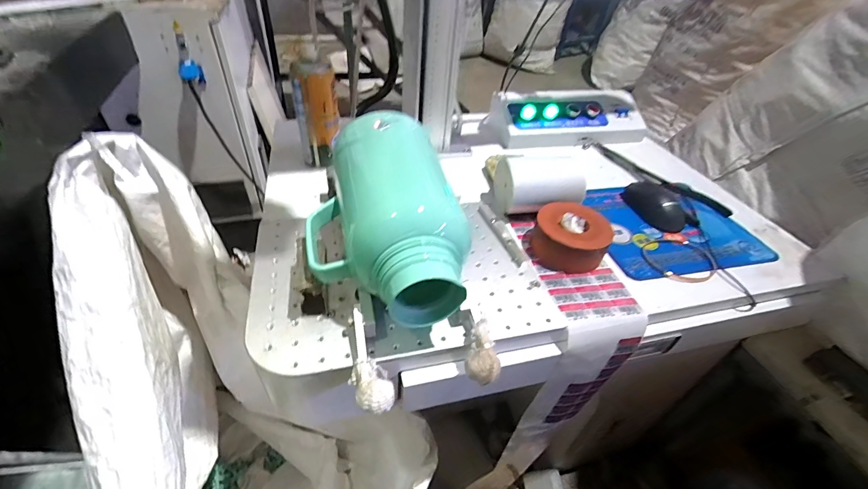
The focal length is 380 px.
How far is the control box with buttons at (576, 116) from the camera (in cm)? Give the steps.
Endpoints: (487, 121), (641, 115)
Physical span ≈ 32.9 cm
Span in the image = √((641 − 487)² + (121 − 115)²) = 154 px
Distance from the camera = focal length × physical span ÷ span in the image = 380 × 32.9 ÷ 154 = 81.2 cm
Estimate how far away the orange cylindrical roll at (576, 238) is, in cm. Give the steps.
Endpoints: (529, 238), (613, 238)
Physical span ≈ 11.4 cm
Span in the image = 613 − 529 = 84 px
Distance from the camera = focal length × physical span ÷ span in the image = 380 × 11.4 ÷ 84 = 51.6 cm
